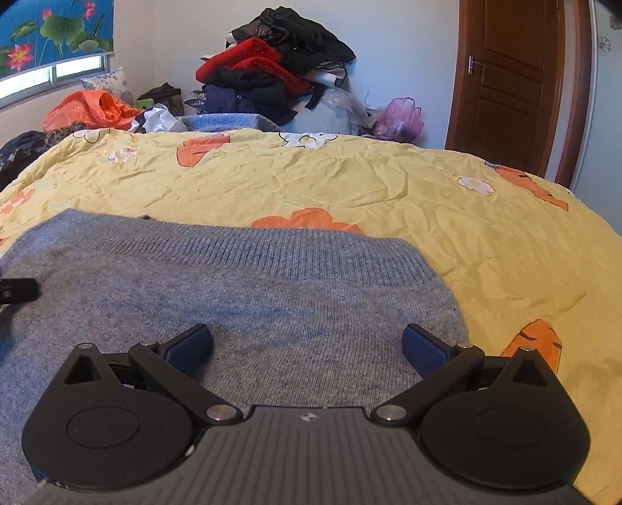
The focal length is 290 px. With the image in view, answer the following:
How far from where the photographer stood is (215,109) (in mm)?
1322

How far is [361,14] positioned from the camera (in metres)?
1.488

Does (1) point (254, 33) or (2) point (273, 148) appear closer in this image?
(2) point (273, 148)

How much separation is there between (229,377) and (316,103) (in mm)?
1735

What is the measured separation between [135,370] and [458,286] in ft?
0.648

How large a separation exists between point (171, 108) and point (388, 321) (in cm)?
251.3

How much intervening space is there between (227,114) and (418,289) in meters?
0.753

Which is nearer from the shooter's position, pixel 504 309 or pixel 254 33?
pixel 504 309

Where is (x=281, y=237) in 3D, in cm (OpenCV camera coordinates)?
(-1.9, -1.8, 22.0)

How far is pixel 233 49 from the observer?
4.115ft

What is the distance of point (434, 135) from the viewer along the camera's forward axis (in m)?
1.867

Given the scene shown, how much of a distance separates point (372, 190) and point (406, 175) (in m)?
0.074

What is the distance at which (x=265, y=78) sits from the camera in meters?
1.317

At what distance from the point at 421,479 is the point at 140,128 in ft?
2.983

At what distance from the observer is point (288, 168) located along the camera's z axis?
36.5cm

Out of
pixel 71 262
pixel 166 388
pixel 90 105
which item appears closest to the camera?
pixel 166 388

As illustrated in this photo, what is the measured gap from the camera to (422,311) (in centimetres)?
15.2

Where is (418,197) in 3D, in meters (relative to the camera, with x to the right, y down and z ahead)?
(0.126, -0.071, 0.305)

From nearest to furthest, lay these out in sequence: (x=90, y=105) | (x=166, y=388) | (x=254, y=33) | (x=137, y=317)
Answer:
(x=166, y=388), (x=137, y=317), (x=90, y=105), (x=254, y=33)

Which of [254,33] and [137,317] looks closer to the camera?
[137,317]

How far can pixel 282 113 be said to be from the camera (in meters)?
1.443

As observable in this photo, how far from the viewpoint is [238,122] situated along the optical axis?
699 mm

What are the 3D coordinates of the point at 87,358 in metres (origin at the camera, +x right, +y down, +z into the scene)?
(-0.067, 0.030, 0.065)
